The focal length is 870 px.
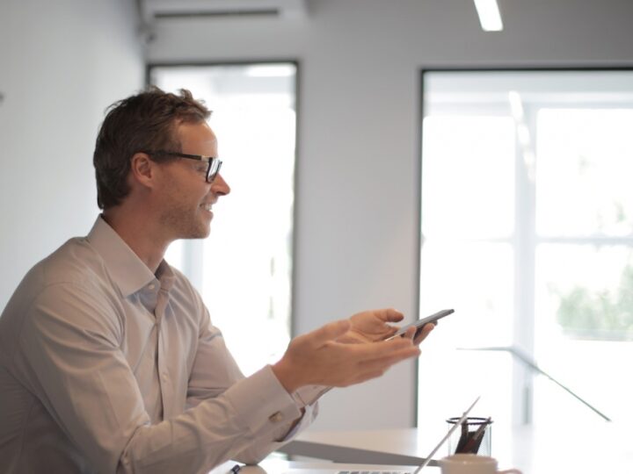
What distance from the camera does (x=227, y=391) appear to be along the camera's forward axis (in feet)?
5.10

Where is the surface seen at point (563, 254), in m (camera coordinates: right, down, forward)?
(2.02, 0.15, 7.11)

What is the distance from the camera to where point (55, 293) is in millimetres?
1666

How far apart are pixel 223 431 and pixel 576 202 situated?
6.10 metres

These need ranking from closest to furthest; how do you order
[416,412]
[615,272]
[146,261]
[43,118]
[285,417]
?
[285,417] < [146,261] < [43,118] < [416,412] < [615,272]

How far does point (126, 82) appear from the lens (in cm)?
518

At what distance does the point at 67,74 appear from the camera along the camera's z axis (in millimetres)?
4461

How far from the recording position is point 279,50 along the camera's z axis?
5270 mm

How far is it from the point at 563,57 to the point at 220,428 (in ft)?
13.7

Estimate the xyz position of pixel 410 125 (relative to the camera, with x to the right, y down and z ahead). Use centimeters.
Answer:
(56, -67, 517)

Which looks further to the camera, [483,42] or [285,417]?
[483,42]

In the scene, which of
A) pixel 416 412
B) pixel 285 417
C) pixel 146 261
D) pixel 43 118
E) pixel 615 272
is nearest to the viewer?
pixel 285 417

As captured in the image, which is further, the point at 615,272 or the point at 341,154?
the point at 615,272

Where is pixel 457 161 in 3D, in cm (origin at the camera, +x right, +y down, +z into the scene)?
(118, -63, 725)

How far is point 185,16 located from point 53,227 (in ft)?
5.70

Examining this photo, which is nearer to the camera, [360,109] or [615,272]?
[360,109]

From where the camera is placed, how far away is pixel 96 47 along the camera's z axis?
4.79 metres

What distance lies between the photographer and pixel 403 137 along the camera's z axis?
518 cm

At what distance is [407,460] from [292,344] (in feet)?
3.04

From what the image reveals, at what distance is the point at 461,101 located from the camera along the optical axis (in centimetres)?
712

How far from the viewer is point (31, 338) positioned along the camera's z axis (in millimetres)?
1645

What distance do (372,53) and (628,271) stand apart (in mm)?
3012

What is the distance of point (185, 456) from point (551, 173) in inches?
244
